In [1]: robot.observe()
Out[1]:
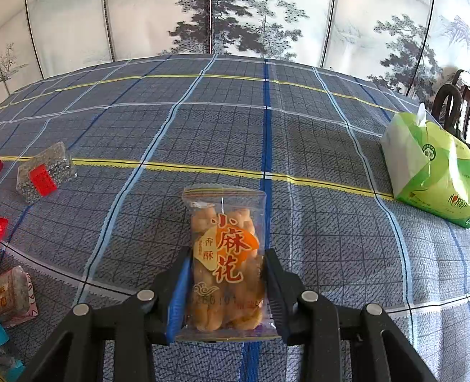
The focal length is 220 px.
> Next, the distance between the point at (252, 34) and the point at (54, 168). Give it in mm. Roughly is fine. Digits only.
873
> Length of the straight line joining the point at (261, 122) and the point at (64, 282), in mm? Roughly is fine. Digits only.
228
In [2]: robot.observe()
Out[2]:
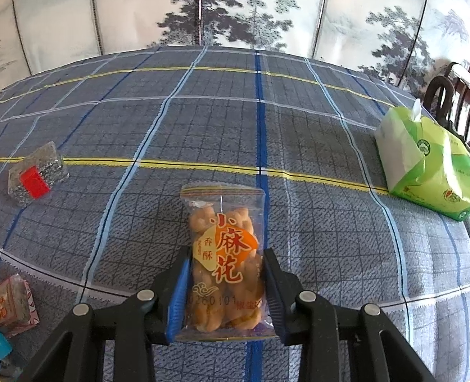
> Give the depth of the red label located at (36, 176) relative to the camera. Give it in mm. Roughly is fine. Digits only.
128
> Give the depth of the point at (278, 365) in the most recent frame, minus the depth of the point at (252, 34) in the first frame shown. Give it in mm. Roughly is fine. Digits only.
-635
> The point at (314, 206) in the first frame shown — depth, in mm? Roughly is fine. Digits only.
156
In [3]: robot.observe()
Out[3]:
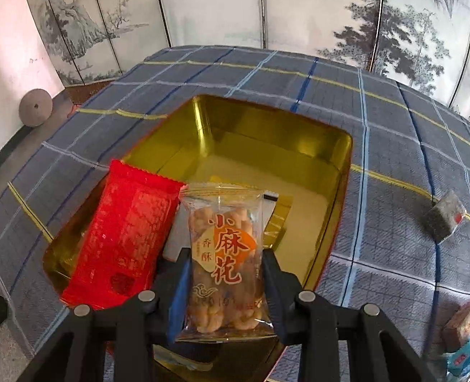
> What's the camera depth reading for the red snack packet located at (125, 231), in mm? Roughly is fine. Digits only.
129
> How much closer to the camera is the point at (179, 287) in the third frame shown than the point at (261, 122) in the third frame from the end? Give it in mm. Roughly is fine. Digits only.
145
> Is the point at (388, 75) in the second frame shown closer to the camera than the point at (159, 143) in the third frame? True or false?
False.
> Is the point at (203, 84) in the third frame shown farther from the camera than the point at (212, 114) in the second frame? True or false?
True.
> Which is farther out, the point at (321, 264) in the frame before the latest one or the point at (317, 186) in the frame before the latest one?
point at (317, 186) in the frame before the latest one
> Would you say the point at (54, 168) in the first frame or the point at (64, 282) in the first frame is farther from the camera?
point at (54, 168) in the first frame
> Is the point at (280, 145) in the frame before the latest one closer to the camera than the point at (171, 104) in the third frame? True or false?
True.
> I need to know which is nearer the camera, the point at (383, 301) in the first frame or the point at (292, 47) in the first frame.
point at (383, 301) in the first frame
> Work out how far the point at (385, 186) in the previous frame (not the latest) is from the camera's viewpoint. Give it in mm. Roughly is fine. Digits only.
177
